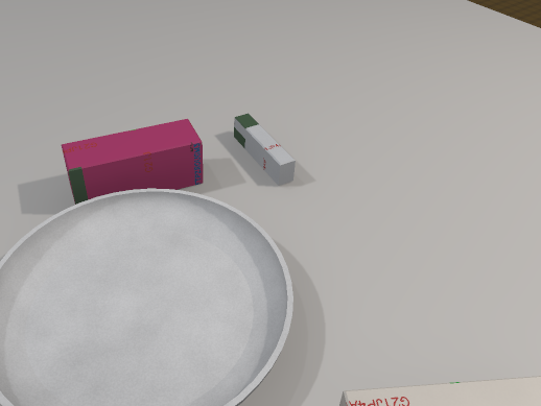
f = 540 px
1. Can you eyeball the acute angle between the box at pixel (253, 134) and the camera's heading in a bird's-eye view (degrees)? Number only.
34
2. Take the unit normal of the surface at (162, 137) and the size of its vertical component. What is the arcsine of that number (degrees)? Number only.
90
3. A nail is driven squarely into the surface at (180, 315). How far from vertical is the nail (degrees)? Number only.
0
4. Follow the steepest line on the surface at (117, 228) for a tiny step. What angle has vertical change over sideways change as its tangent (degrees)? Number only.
27
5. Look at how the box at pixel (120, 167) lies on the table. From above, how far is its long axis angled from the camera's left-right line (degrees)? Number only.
25
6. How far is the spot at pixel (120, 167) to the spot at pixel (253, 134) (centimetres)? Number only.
9
